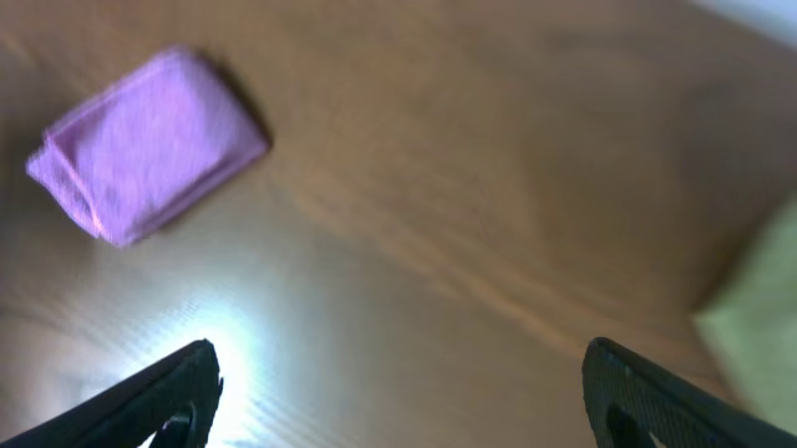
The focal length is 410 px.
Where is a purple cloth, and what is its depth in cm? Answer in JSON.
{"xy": [162, 137], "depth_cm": 31.2}
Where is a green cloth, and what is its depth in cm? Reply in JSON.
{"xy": [749, 321], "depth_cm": 30.7}
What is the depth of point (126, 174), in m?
0.308
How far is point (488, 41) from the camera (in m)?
0.366
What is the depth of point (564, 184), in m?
0.349
